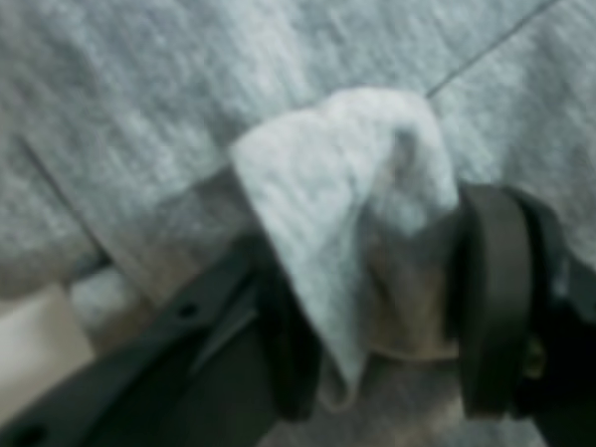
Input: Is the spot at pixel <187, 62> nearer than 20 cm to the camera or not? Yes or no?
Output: Yes
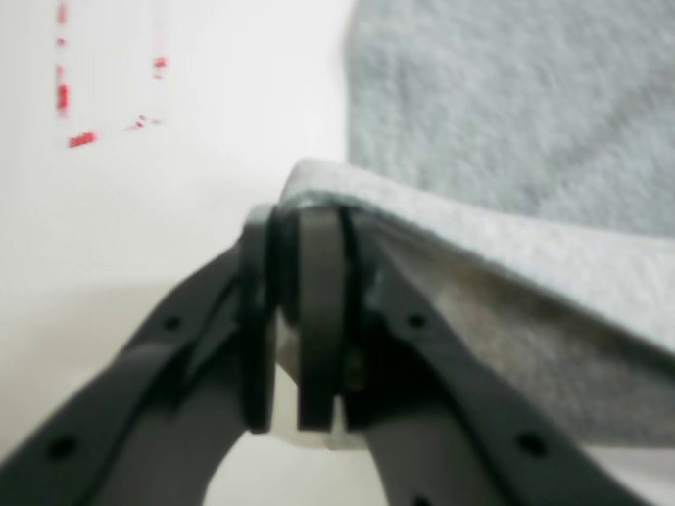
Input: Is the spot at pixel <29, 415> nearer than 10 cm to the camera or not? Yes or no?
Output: No
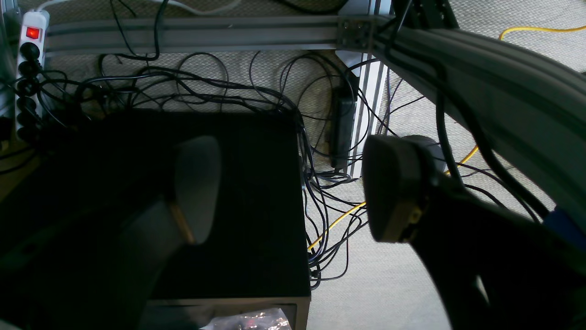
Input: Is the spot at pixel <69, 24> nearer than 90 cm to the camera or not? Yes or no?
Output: Yes
